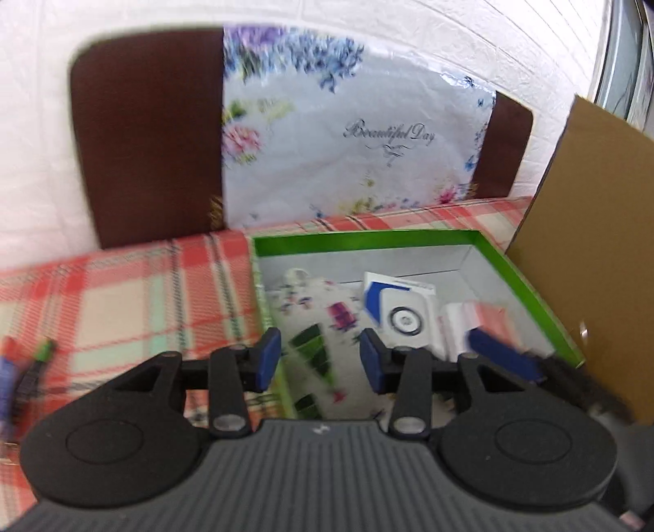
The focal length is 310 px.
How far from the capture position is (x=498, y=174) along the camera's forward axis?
58.6 centimetres

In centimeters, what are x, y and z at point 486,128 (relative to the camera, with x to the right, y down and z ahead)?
(32.2, -26.1, 47.8)

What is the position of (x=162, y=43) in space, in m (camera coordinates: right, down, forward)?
(-0.153, -0.216, 0.208)

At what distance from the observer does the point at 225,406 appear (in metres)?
0.07

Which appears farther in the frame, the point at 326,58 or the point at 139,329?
the point at 326,58

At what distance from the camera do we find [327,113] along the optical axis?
0.34m

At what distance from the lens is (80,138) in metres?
0.23

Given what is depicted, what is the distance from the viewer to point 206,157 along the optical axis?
0.31m

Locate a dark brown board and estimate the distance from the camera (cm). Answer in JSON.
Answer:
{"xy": [151, 143], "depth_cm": 26.8}

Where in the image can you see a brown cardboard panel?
(589,246)

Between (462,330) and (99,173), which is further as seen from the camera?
(99,173)

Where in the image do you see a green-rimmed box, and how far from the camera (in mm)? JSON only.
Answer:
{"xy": [368, 236], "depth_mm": 293}

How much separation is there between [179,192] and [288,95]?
0.543 feet

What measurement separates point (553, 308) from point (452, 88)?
354 millimetres

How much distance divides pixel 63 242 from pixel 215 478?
398mm

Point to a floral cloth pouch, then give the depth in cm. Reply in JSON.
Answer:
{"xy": [323, 323], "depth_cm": 19.8}

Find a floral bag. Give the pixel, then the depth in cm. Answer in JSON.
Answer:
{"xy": [348, 135], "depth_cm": 36.9}

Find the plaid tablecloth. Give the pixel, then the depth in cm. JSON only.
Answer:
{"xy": [115, 295], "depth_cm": 26.1}

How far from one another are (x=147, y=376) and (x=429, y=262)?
1.073 feet

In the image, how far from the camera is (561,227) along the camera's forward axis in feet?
0.78

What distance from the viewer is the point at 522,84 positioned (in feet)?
1.55

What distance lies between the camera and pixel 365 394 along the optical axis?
171 millimetres
